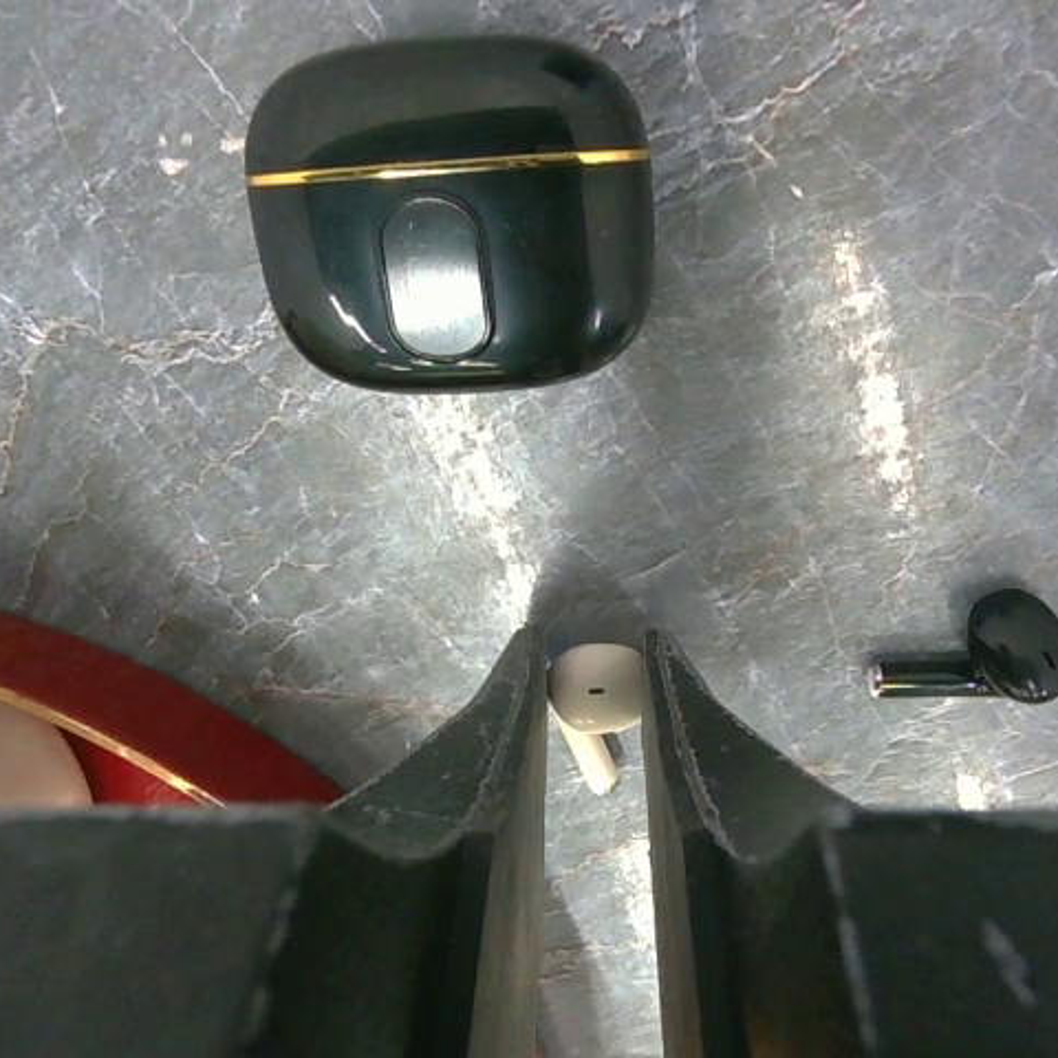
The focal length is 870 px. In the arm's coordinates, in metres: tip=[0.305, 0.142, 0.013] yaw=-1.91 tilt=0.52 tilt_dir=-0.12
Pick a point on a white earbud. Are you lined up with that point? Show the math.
White earbud: at (594, 695)
Going straight down, the gripper lands at: (599, 651)
Gap right in the picture ≈ -0.001 m
Gap up in the picture ≈ -0.004 m
Picture right, in the arm's axes = (cos(yaw), sin(yaw)) = (cos(-1.91), sin(-1.91)) = (-0.333, -0.943)
Picture up, in the arm's axes = (-sin(yaw), cos(yaw)) = (0.943, -0.333)
Move = gap right · picture right + gap up · picture up = -0.001 · (-0.333, -0.943) + (-0.004) · (0.943, -0.333) = (-0.003, 0.002) m
New position = tip + move = (0.305, 0.142) + (-0.003, 0.002) = (0.302, 0.144) m
Distance to move = √((-0.003)² + 0.002²) = 0.004 m
Lined up (within 0.02 m)? 0.004 < 0.02, so yes
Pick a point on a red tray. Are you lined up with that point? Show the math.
Red tray: at (106, 717)
Going straight down, the gripper lands at: (599, 651)
Gap right in the picture ≈ -0.080 m
Gap up in the picture ≈ -0.007 m
Picture right, in the arm's axes = (cos(yaw), sin(yaw)) = (cos(-1.91), sin(-1.91)) = (-0.333, -0.943)
Picture up, in the arm's axes = (-sin(yaw), cos(yaw)) = (0.943, -0.333)
Move = gap right · picture right + gap up · picture up = -0.080 · (-0.333, -0.943) + (-0.007) · (0.943, -0.333) = (0.020, 0.078) m
New position = tip + move = (0.305, 0.142) + (0.020, 0.078) = (0.325, 0.220) m
Distance to move = √(0.020² + 0.078²) = 0.081 m
Lined up (within 0.02 m)? 0.081 ≥ 0.02, so no
